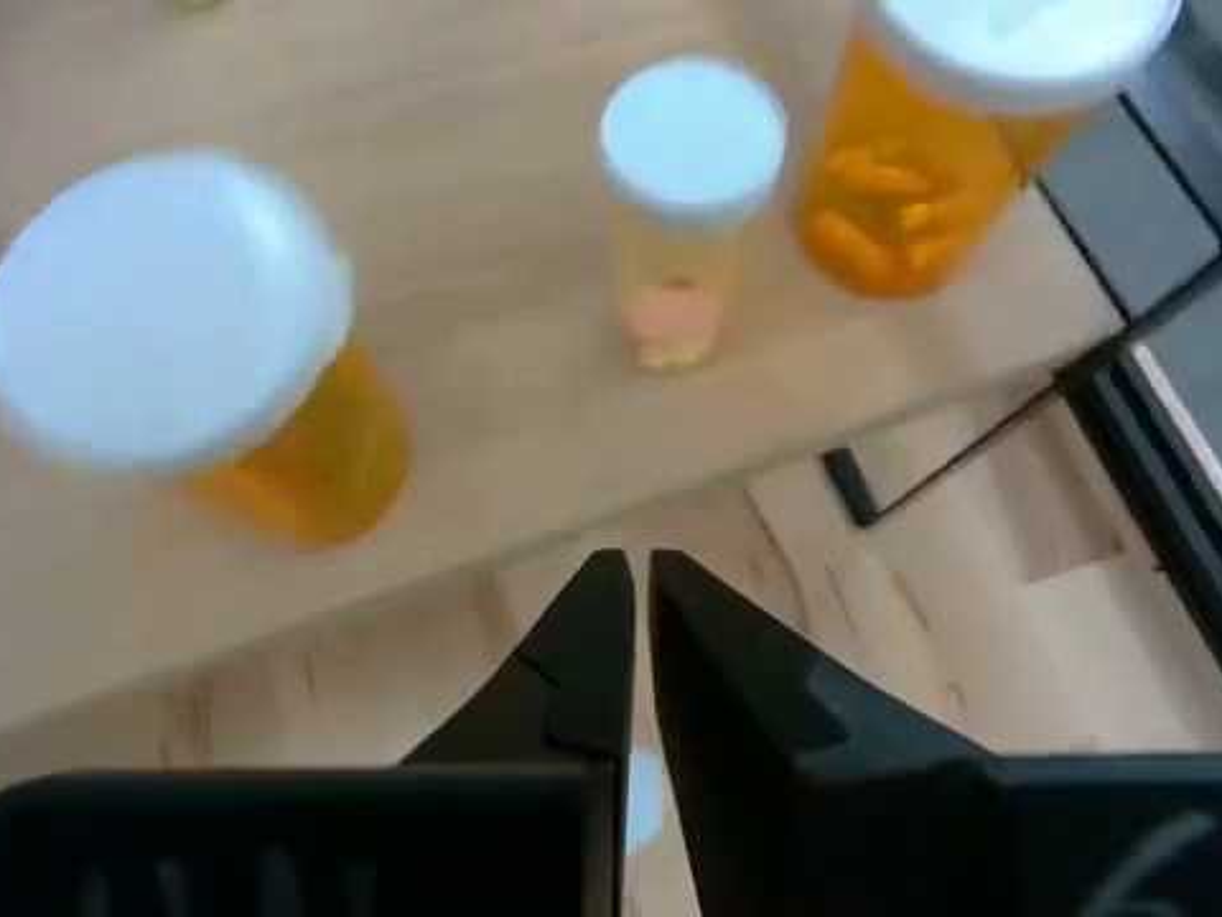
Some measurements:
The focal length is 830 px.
If the photo is rotated 90 degrees clockwise, which ends up farther right: the white cap at x=169, y=294 or the small orange bottle at x=973, y=77?
the small orange bottle
If a bug swapped left and right in a detector, which object would it wrongly call the right one, the white cap at x=169, y=294 or the small orange bottle at x=973, y=77?
the white cap
After a 180-degree roll of the camera about its lens axis, is the small orange bottle at x=973, y=77 pictured to the left or right of the white cap at x=169, y=294?
left
